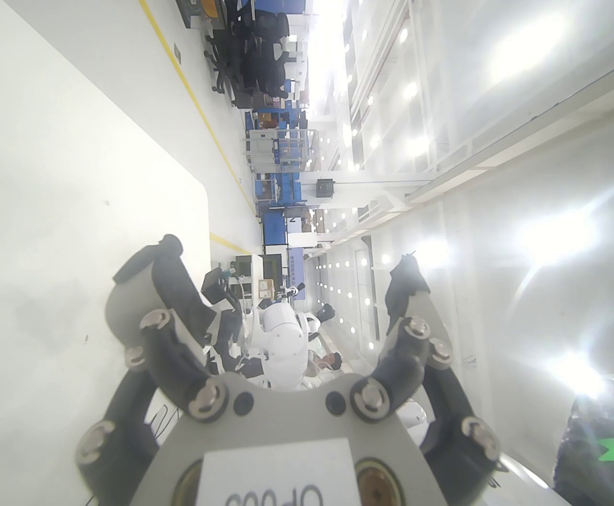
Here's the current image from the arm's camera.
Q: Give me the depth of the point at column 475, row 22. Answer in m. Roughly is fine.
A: About 3.09m.
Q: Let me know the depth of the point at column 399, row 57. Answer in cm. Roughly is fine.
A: I'd say 464cm.
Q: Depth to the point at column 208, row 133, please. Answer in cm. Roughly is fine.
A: I'd say 275cm.
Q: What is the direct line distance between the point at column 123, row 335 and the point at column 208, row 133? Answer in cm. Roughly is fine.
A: They're about 326cm apart.
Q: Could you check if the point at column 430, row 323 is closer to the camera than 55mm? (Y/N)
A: N
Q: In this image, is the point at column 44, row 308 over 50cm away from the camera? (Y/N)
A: N
